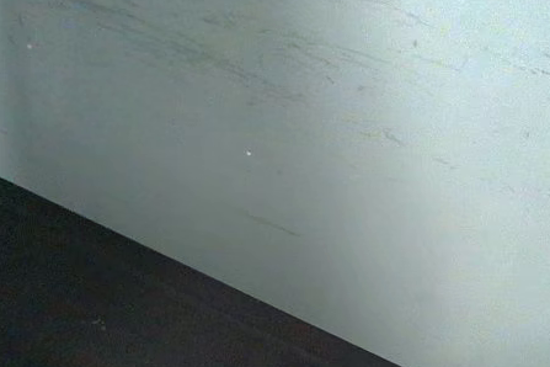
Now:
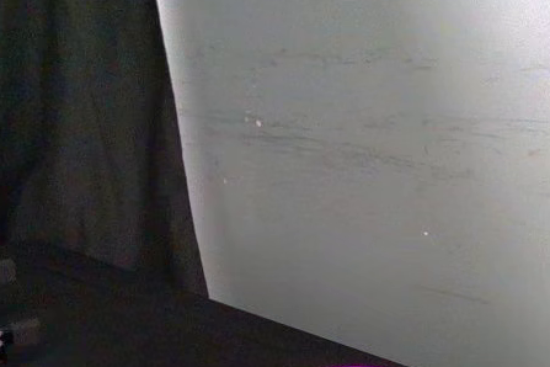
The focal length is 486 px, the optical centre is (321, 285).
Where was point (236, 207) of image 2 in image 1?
[41, 82]
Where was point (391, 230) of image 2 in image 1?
[214, 143]
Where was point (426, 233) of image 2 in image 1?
[248, 152]
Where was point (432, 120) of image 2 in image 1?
[272, 29]
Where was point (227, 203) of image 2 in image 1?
[29, 75]
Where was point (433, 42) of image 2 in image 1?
out of view
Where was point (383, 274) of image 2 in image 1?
[199, 189]
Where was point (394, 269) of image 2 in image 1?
[211, 185]
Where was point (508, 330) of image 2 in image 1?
[313, 266]
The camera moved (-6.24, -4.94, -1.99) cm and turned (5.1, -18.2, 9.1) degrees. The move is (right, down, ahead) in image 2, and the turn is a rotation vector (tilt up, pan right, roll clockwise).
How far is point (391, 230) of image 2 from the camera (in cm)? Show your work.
Match in image 1: (214, 143)
Lens distortion: small
Without the rotation = (214, 143) rotated by (-5.1, 18.2, -9.1) degrees = (353, 198)
Disparity in x = 353 - 391 = -38 px
Pixels from centre = 353 - 321 = 32 px
Depth = (focal length * move right - pixels from centre * move ahead) / disparity = (486 * (-6.24) - 32 * (-1.99)) / (-38) = (-3032.64 - (-63.68)) / (-38) = -2968.96 / (-38) = 78.1 cm
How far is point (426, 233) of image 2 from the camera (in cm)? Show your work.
Match in image 1: (248, 152)
Lens distortion: small
Without the rotation = (248, 152) rotated by (-5.1, 18.2, -9.1) degrees = (387, 199)
Disparity in x = 387 - 426 = -39 px
Pixels from centre = 387 - 321 = 66 px
Depth = (focal length * move right - pixels from centre * move ahead) / disparity = (486 * (-6.24) - 66 * (-1.99)) / (-39) = (-3032.64 - (-131.34)) / (-39) = -2901.3 / (-39) = 74.4 cm
